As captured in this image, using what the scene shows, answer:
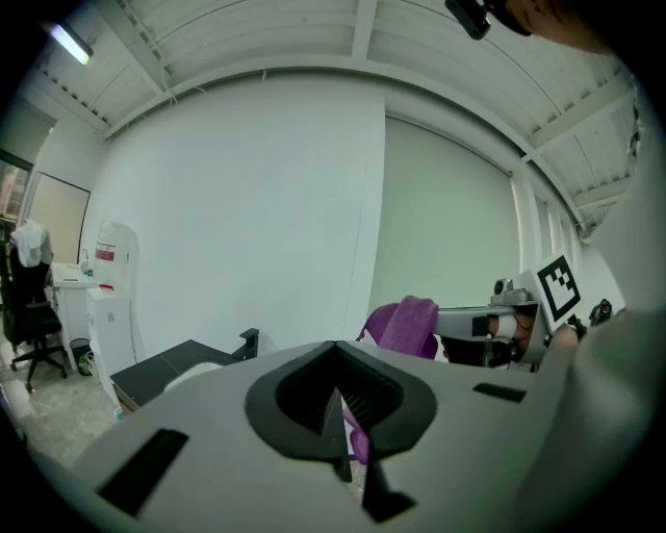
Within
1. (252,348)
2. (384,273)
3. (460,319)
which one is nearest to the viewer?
(460,319)

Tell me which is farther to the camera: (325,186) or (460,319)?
(325,186)

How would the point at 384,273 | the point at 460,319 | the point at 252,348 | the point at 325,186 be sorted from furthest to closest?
the point at 384,273, the point at 325,186, the point at 252,348, the point at 460,319

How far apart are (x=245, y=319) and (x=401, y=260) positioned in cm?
86.9

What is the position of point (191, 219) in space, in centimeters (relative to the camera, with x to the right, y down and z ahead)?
(-79.1, -26.5, 68.2)

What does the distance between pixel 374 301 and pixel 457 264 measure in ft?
2.032

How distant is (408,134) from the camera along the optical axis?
884mm

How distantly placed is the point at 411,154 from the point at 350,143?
0.480 m

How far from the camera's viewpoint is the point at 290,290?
2.253ft

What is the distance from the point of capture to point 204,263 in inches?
26.76

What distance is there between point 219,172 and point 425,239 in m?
1.265

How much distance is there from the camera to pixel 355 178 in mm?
709

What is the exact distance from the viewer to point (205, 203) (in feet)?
2.259

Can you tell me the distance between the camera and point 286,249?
27.26 inches

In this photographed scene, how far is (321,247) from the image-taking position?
27.36 inches

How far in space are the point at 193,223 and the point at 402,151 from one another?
1365 mm

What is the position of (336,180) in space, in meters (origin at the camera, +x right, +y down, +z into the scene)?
(0.015, -0.418, 0.707)

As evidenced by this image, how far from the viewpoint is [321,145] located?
715mm

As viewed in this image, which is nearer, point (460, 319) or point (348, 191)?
point (460, 319)

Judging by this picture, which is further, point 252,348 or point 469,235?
point 469,235

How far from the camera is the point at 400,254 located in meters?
0.843

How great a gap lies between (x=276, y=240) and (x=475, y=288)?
1285mm

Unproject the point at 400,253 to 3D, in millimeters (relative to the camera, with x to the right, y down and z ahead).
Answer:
(374, -74, 843)
